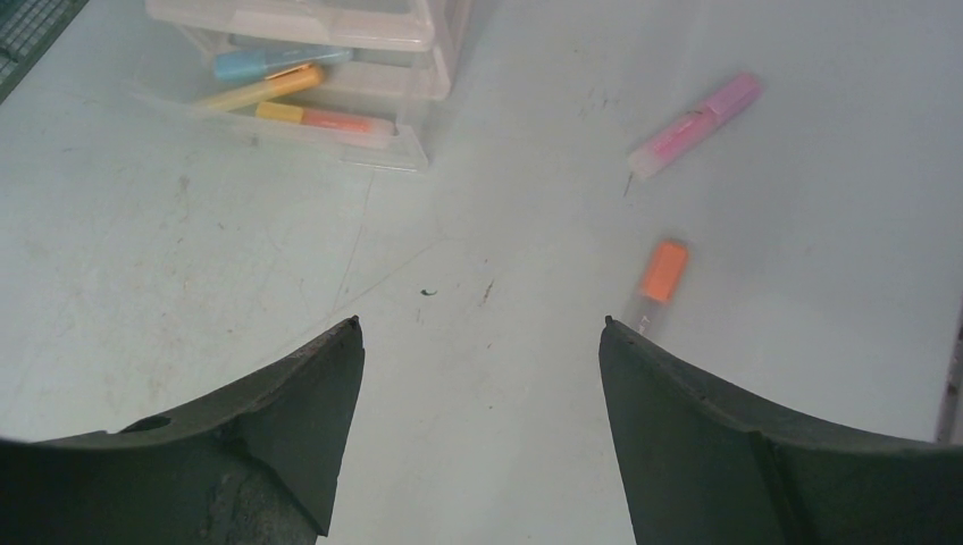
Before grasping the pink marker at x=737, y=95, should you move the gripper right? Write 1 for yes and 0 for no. 1
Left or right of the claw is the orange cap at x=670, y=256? right
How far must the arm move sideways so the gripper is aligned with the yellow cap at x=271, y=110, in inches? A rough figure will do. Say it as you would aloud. seven inches to the left
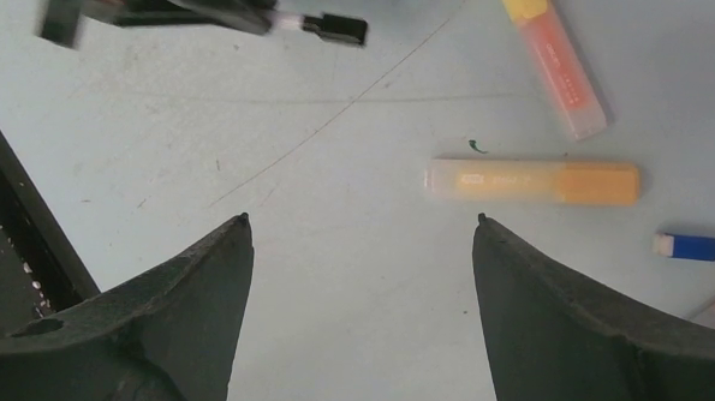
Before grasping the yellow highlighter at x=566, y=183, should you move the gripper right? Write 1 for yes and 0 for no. 1
